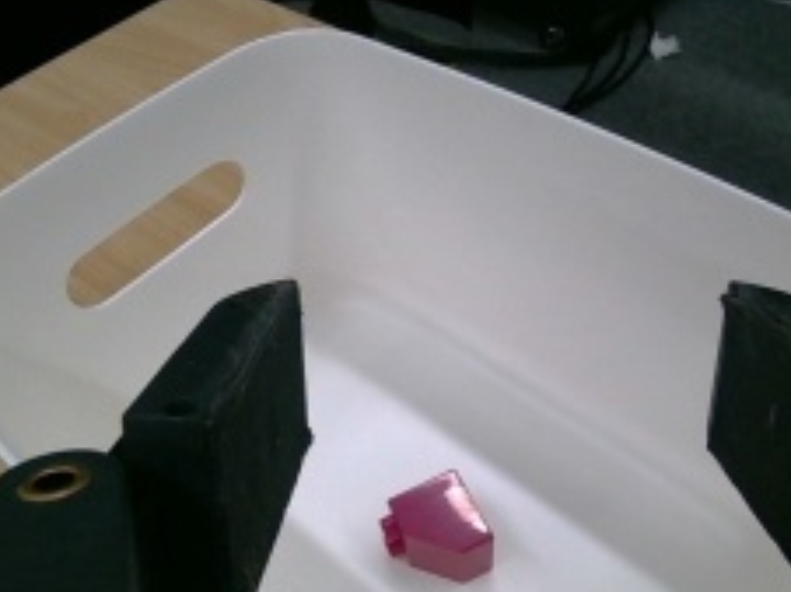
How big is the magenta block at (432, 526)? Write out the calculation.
Real size ≈ 4.0 cm
Endpoints: (413, 487), (458, 578)
Apparent size = sqrt((458 - 413)^2 + (578 - 487)^2) = 102 px
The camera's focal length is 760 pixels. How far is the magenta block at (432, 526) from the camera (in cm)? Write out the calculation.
Depth = focal length * real size / apparent size = 760 * 4.0 / 102 = 29.8 cm
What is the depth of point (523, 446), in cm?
33.2
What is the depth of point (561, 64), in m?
1.675
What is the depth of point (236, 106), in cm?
29.0
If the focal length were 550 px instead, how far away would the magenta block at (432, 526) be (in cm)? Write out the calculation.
Depth = focal length * real size / apparent size = 550 * 4.0 / 102 = 21.6 cm
